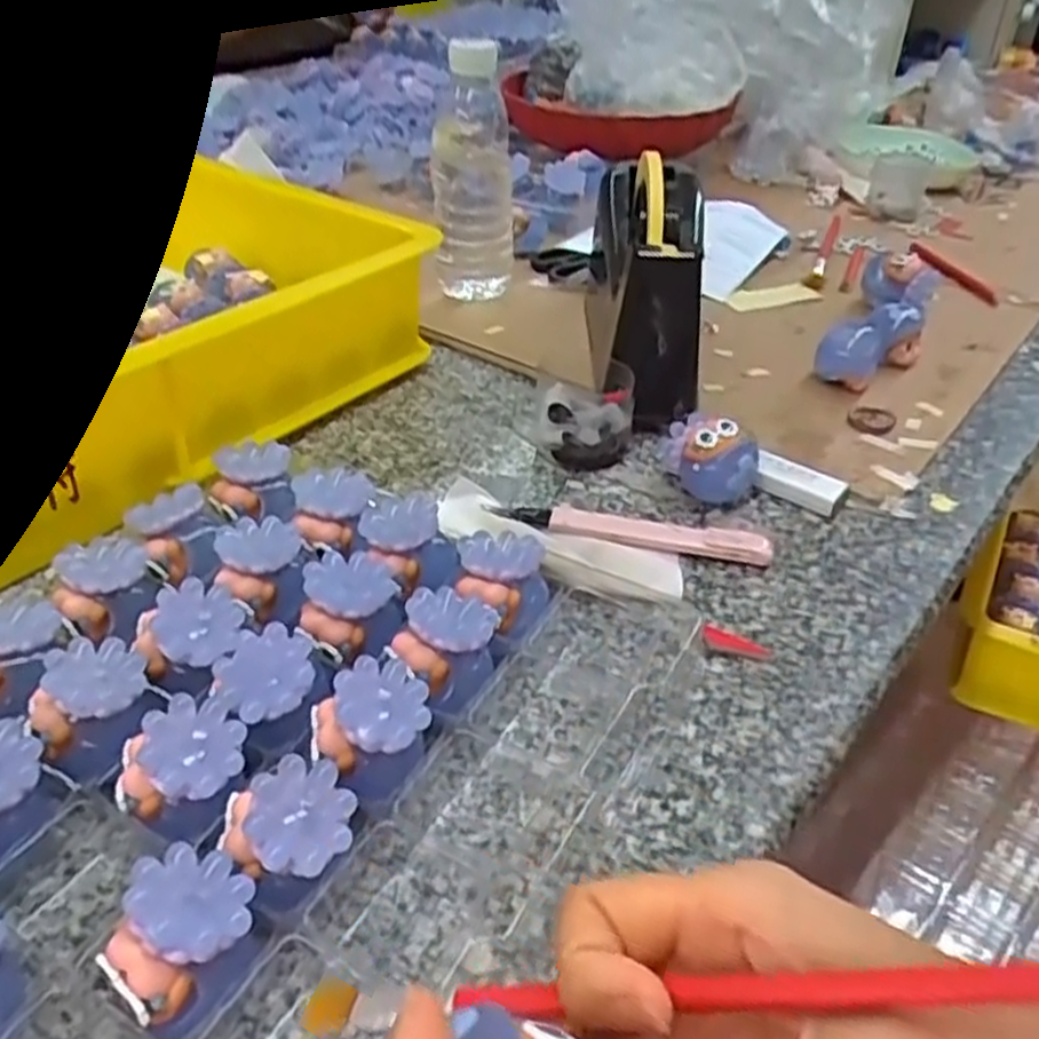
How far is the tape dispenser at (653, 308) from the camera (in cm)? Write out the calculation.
Edges: (651, 151), (641, 430)
True size ≈ 18.8 cm
Size in pixels = sqrt((651 - 641)^2 + (430 - 151)^2) = 279 px
Focal length ≈ 920 px
Depth = focal length * true size / size in pixels = 920 * 18.8 / 279 = 62.0 cm
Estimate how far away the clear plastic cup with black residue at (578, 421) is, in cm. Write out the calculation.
Edges: (536, 426), (632, 426)
True size ≈ 5.8 cm
Size in pixels = 632 - 536 = 96 px
Depth = focal length * true size / size in pixels = 920 * 5.8 / 96 = 55.6 cm
